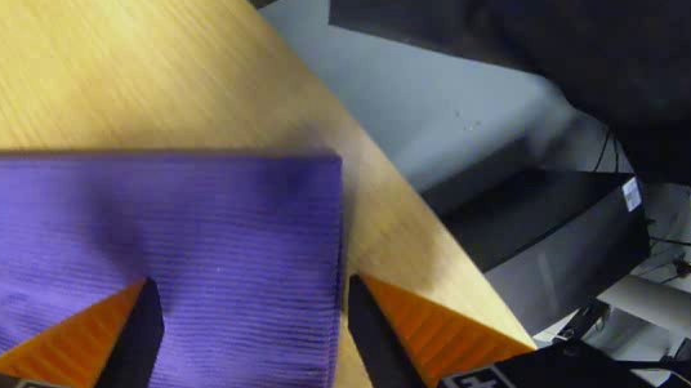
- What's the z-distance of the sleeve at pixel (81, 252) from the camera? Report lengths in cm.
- Approx. 13.9 cm
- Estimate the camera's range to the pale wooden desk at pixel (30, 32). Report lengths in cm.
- Approx. 13.0 cm
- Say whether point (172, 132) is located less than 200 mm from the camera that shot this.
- Yes
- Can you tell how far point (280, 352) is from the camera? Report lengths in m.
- Approx. 0.149 m
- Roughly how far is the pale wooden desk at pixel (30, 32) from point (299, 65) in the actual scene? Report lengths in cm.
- Approx. 12.5 cm
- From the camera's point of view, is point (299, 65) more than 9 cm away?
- Yes
